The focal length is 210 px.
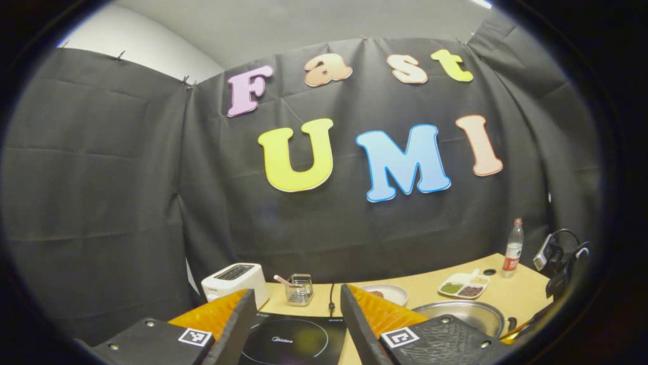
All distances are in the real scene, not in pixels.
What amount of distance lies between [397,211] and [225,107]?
1.118m

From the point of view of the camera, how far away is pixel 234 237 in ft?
2.863

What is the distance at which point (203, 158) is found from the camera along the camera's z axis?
956 mm

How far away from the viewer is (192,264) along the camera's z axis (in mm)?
861

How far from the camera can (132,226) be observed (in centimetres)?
58.4

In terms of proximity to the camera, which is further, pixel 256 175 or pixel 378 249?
pixel 256 175

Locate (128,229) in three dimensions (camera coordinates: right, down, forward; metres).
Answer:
(-0.863, 0.234, 0.562)

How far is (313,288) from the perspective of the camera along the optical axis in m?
0.731

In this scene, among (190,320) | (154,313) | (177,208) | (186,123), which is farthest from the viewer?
(186,123)

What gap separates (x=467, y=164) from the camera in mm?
757

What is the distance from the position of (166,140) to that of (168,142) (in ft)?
0.073

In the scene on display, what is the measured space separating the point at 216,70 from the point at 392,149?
2.605 m

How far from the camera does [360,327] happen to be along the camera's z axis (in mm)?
82

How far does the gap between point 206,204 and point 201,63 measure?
221.6 cm

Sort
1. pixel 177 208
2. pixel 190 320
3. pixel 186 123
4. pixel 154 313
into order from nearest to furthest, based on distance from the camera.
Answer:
pixel 190 320
pixel 154 313
pixel 177 208
pixel 186 123

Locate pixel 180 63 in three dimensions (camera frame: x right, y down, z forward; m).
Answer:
(-1.495, -1.527, 1.416)

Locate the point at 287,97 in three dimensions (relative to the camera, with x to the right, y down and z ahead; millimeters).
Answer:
(-175, -501, 957)

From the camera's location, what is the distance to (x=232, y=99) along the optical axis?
40.51 inches

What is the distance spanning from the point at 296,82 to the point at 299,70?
0.397ft

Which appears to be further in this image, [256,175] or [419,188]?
[256,175]

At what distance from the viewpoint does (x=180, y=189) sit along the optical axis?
93.3 centimetres

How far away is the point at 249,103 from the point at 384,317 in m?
1.169

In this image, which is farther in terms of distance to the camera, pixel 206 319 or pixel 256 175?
pixel 256 175
